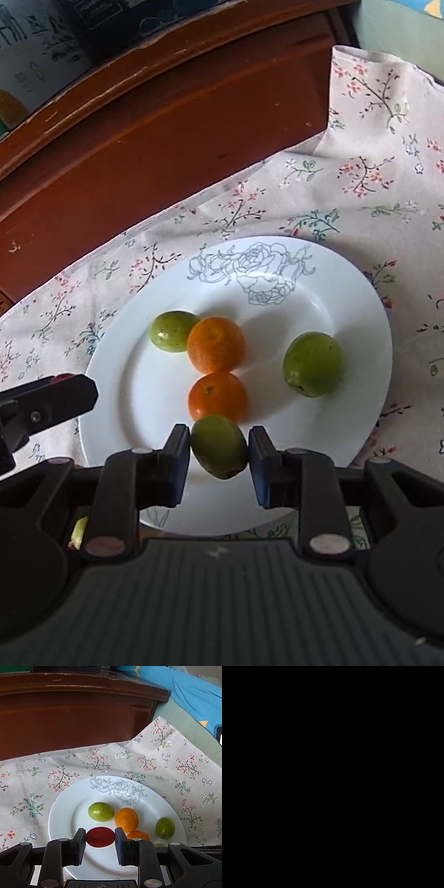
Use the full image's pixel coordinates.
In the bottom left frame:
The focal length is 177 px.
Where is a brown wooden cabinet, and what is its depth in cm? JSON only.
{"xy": [44, 721], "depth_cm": 27.1}
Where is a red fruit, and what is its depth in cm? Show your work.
Location: (100, 837)
Endpoints: (100, 826), (100, 847)
Size in the image = 847 - 826 = 21 px
True size ≈ 1.8 cm
Distance = focal length * true size / size in the image = 177 * 1.8 / 21 = 15.2 cm
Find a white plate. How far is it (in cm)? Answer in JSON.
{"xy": [63, 815], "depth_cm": 23.2}
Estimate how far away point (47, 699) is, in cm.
24.3
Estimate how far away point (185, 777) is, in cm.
35.2
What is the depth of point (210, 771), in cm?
30.2
